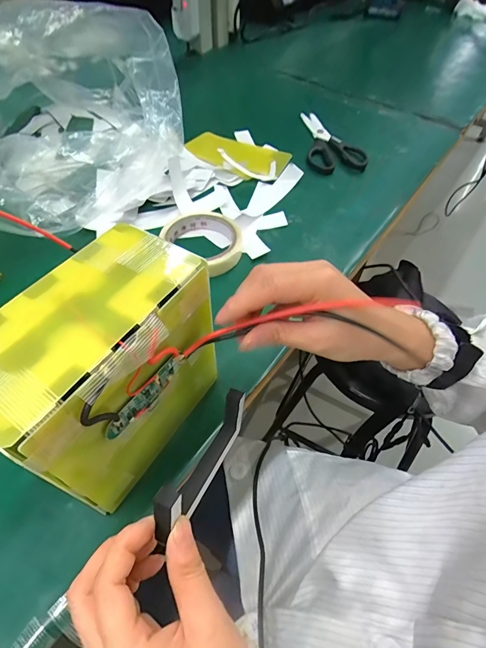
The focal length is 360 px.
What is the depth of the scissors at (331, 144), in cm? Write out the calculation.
Edges: (299, 115), (366, 166)
Actual size across the line of sight ≈ 13.8 cm
Size in pixels = sqrt((366 - 299)^2 + (166 - 115)^2) = 84 px
Depth = focal length * actual size / size in pixels = 360 * 13.8 / 84 = 59.1 cm
